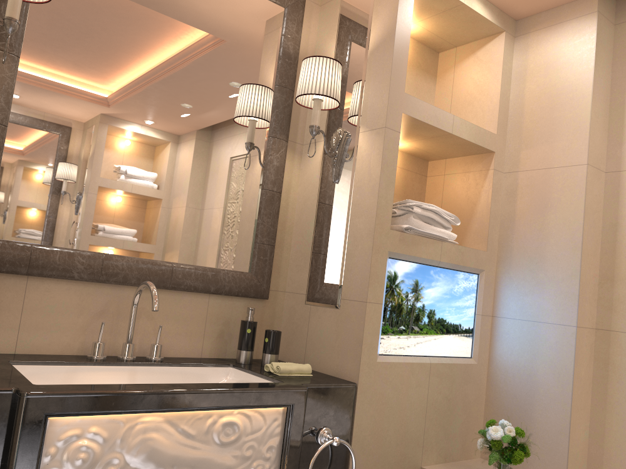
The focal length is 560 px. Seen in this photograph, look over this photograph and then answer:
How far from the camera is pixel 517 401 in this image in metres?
2.28

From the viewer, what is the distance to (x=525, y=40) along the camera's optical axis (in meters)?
2.51

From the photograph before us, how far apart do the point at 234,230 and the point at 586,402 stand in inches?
60.3

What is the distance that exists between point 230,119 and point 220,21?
0.38 meters

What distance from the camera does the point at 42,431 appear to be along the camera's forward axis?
4.13 ft

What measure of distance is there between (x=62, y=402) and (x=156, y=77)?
1178mm

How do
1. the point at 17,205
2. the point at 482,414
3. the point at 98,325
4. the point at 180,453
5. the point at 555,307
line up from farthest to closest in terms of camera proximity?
the point at 482,414, the point at 555,307, the point at 98,325, the point at 17,205, the point at 180,453

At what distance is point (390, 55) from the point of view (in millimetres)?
2069

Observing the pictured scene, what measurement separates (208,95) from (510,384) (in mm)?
1686

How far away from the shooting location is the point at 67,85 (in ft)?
5.89

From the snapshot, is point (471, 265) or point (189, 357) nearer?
point (189, 357)

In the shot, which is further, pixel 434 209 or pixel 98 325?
pixel 434 209

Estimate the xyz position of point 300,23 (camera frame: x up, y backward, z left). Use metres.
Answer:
(0.90, -2.36, 0.05)

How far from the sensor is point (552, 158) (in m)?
2.32

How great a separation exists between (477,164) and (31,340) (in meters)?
1.92

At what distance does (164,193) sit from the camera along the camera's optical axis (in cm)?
200

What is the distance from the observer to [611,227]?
2238 mm

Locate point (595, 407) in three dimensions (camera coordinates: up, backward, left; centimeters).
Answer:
(-68, -218, -110)

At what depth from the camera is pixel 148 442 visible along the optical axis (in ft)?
4.71

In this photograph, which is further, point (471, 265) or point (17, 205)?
point (471, 265)

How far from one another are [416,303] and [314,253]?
17.5 inches

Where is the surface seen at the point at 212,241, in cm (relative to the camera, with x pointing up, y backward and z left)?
(-3, -212, 38)

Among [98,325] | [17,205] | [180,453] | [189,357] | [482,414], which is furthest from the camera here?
[482,414]
